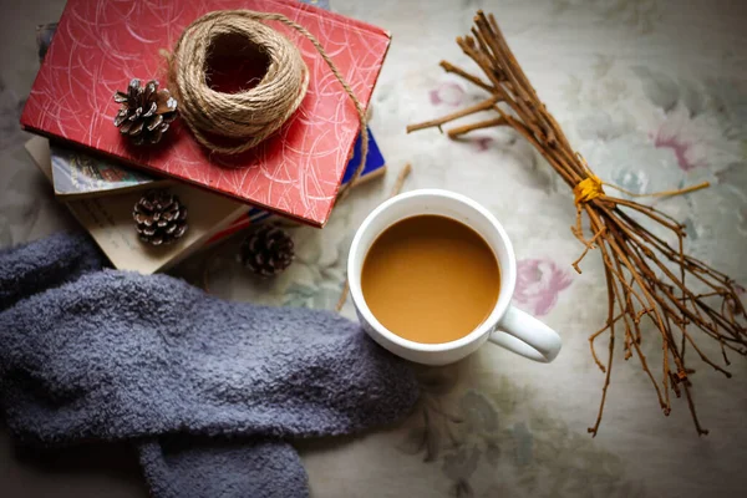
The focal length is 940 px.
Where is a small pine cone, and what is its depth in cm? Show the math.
Pixel: (145, 111)
Endpoints: (135, 143), (155, 80)
Span in the image = √((155 − 135)² + (143 − 80)²) = 66 px
Physical span ≈ 3.5 cm
Depth = focal length × physical span / span in the image = 940 × 3.5 / 66 = 49.8 cm
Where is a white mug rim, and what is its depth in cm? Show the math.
Pixel: (503, 265)
Endpoints: (347, 262), (514, 284)
Span in the image = √((514 − 347)² + (284 − 262)²) = 168 px
Physical span ≈ 8.6 cm
Depth = focal length × physical span / span in the image = 940 × 8.6 / 168 = 48.1 cm
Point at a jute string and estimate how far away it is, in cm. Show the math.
Pixel: (249, 102)
Endpoints: (172, 57), (364, 122)
Span in the image = √((364 − 172)² + (122 − 57)²) = 203 px
Physical span ≈ 10.6 cm
Depth = focal length × physical span / span in the image = 940 × 10.6 / 203 = 49.1 cm
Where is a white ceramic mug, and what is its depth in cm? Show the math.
Pixel: (499, 319)
Endpoints: (370, 214), (549, 361)
Span in the image = √((549 − 370)² + (361 − 214)²) = 232 px
Physical span ≈ 12.0 cm
Depth = focal length × physical span / span in the image = 940 × 12.0 / 232 = 48.6 cm
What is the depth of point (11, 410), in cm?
53.0
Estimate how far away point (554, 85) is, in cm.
57.4
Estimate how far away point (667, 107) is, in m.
0.571
